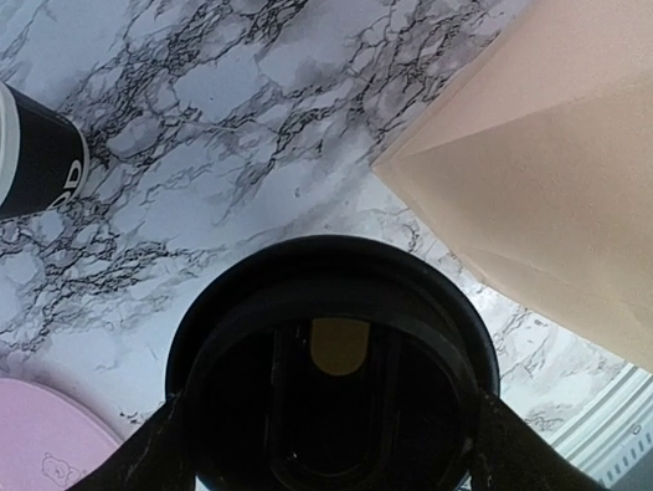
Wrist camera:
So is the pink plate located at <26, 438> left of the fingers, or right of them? That's left.
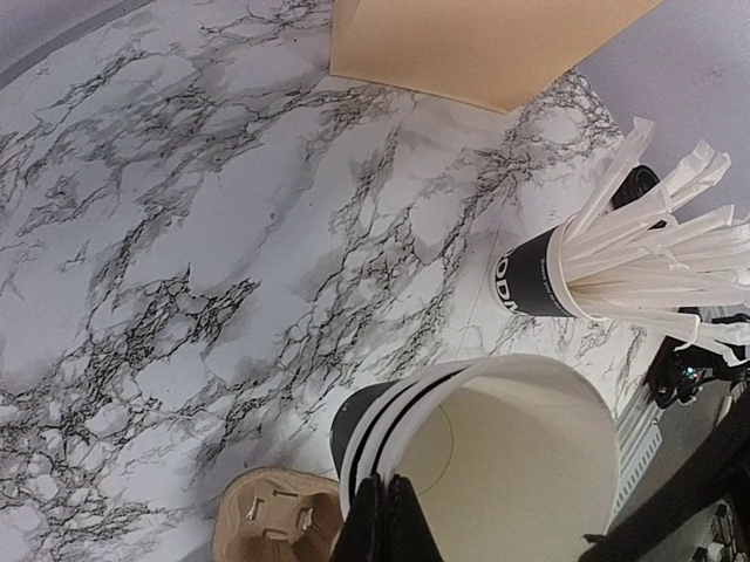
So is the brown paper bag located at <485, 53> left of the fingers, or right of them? That's right.
